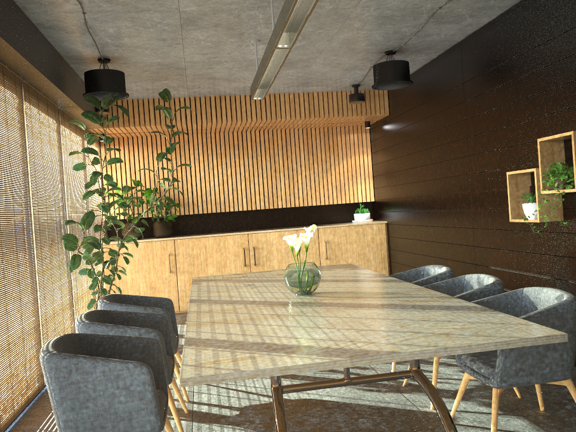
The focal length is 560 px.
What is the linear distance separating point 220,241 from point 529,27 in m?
5.83

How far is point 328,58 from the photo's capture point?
721cm

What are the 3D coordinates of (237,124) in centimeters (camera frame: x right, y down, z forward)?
(-84, -151, 933)

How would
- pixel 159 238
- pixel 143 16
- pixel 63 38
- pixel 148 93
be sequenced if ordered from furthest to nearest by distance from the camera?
pixel 159 238, pixel 148 93, pixel 63 38, pixel 143 16

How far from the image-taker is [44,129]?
627 cm

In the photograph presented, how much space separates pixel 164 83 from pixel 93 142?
4.51ft

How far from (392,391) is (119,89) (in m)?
4.38

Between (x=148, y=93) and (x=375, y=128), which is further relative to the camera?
(x=375, y=128)

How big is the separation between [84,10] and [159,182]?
534 centimetres

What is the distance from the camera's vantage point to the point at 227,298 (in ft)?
14.8

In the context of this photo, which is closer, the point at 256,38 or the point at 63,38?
the point at 63,38

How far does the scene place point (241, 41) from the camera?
20.4 ft

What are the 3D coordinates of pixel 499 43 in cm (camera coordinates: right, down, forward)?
(224, -183, 595)

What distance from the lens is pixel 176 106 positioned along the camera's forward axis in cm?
889

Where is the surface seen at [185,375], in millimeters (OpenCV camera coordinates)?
(-440, 687, 2428)

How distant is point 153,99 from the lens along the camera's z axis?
351 inches

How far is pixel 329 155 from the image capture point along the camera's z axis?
10436mm

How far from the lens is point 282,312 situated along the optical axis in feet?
12.3

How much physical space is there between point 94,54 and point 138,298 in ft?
9.36

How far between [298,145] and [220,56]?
3766 mm

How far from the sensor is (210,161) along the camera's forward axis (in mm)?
10101

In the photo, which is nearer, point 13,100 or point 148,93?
point 13,100

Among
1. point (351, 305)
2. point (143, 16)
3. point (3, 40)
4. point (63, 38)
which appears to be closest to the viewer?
point (351, 305)
